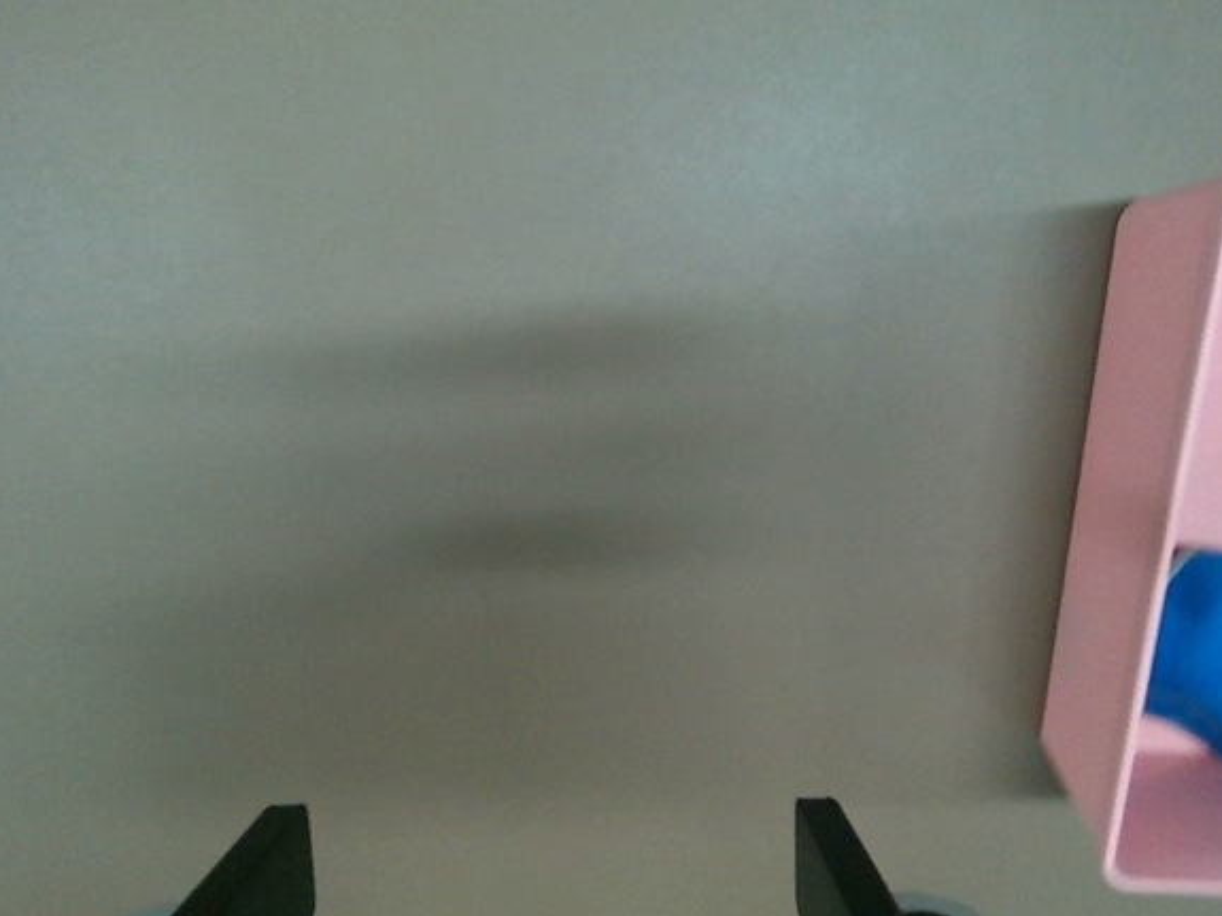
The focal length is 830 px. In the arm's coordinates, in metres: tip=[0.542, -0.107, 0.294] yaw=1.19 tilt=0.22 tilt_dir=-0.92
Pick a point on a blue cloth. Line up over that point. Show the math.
Blue cloth: at (1216, 681)
Where the gripper would land: (647, 459)
Gap right in the image ≈ 0.285 m
Gap up in the image ≈ -0.097 m
Image right, in the arm's axes = (cos(yaw), sin(yaw)) = (cos(1.19), sin(1.19)) = (0.372, 0.928)
Image up, in the arm's axes = (-sin(yaw), cos(yaw)) = (-0.928, 0.372)
Move = gap right * image right + gap up * image up = 0.285 * (0.372, 0.928) + (-0.097) * (-0.928, 0.372) = (0.196, 0.228) m
New position = tip + move = (0.542, -0.107) + (0.196, 0.228) = (0.738, 0.121) m
Distance to move = sqrt(0.196^2 + 0.228^2) = 0.301 m
Already lined up (within 0.02 m)? 0.301 >= 0.02, so no
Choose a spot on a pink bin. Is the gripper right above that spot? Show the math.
Pink bin: at (1184, 455)
Where the gripper would land: (647, 459)
Gap right in the image ≈ 0.220 m
Gap up in the image ≈ 0.028 m
Image right, in the arm's axes = (cos(yaw), sin(yaw)) = (cos(1.19), sin(1.19)) = (0.372, 0.928)
Image up, in the arm's axes = (-sin(yaw), cos(yaw)) = (-0.928, 0.372)
Move = gap right * image right + gap up * image up = 0.220 * (0.372, 0.928) + 0.028 * (-0.928, 0.372) = (0.056, 0.215) m
New position = tip + move = (0.542, -0.107) + (0.056, 0.215) = (0.598, 0.108) m
Distance to move = sqrt(0.056^2 + 0.215^2) = 0.222 m
Lined up (within 0.02 m)? 0.222 >= 0.02, so no
